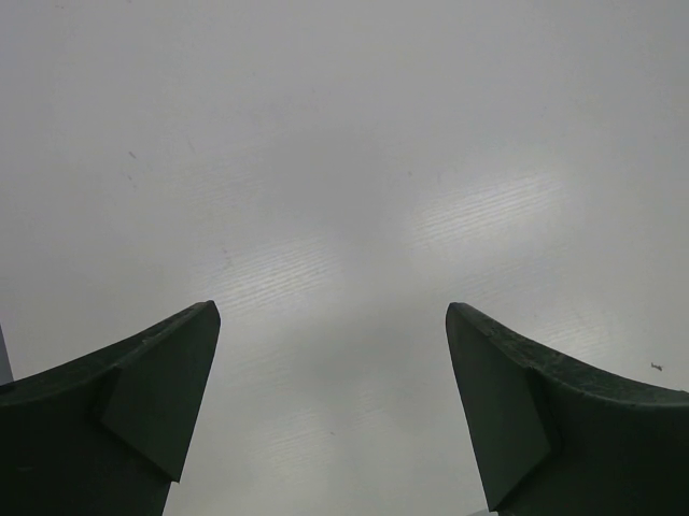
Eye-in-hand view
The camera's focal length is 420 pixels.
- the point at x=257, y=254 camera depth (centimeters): 39
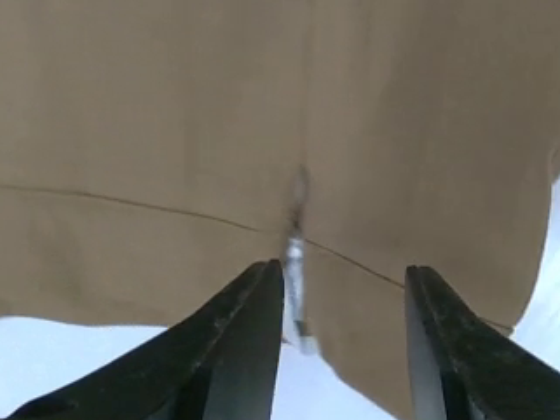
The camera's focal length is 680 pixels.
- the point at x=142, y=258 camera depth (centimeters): 25
